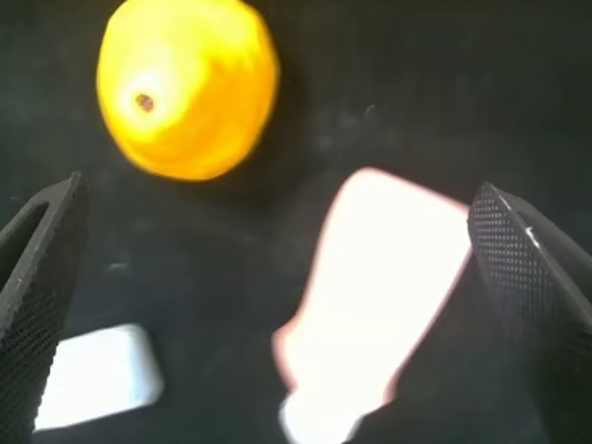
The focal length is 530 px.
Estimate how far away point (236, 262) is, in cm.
23.2
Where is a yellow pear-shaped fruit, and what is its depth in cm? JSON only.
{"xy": [187, 70], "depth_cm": 15.4}
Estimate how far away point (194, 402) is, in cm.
24.0
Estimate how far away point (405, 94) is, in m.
0.22
